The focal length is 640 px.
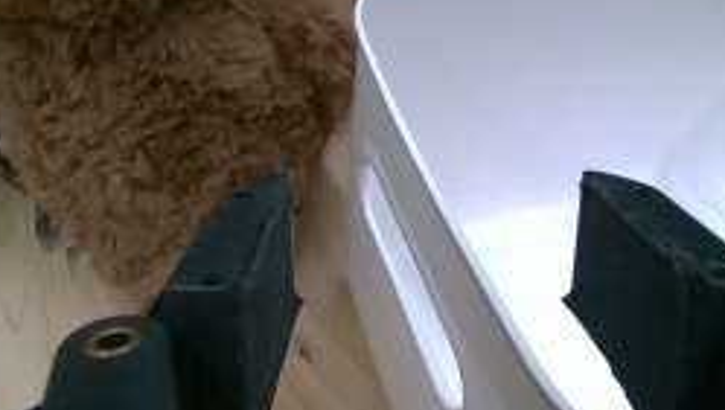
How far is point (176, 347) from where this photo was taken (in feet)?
0.232

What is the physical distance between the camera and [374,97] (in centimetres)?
19.5

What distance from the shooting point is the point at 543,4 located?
260 mm

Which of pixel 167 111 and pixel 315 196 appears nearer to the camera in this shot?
pixel 167 111

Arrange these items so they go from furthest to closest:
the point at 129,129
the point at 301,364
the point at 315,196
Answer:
the point at 315,196
the point at 301,364
the point at 129,129

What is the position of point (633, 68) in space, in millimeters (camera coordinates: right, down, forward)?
(130, -65, 295)

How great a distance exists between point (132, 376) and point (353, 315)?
23.5 cm

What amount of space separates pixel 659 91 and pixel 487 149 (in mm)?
93

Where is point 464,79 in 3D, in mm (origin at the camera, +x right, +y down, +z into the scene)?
(45, -55, 274)

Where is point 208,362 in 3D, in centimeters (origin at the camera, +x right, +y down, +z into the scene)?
(-1.7, 1.7, 7.1)

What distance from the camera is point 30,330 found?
27.6 cm

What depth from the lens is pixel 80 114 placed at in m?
0.222

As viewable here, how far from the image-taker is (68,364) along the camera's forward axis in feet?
0.207

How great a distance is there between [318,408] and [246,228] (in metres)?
0.197

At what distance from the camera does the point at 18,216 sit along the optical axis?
12.34 inches

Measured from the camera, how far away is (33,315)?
0.920 ft

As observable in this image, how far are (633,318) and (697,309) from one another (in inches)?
0.55

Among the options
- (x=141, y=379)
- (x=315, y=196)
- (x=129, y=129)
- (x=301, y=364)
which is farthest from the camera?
(x=315, y=196)

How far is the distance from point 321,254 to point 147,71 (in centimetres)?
12.9

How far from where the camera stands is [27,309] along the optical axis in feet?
0.926

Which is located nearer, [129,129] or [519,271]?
[129,129]

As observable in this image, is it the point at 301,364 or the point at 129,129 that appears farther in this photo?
the point at 301,364

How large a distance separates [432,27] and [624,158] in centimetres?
14.7
